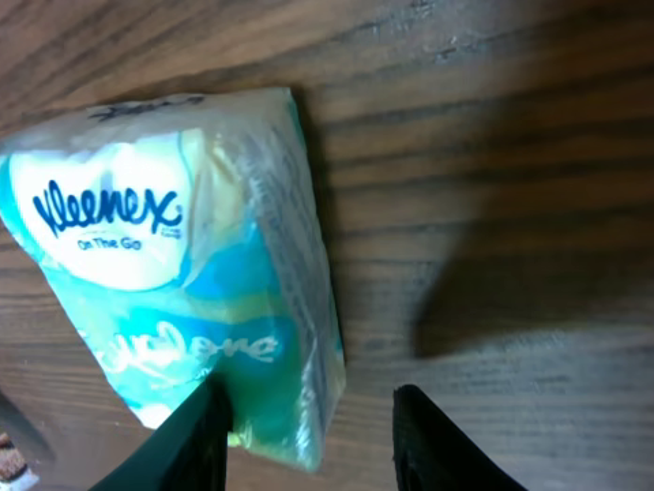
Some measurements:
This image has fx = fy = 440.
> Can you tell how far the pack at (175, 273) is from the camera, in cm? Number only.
7.4
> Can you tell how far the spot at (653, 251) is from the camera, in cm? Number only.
7.2
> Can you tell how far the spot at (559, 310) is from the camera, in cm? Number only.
8.4
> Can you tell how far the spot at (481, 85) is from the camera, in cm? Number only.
6.8
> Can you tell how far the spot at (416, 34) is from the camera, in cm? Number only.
6.7
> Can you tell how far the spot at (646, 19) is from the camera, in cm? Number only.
5.7
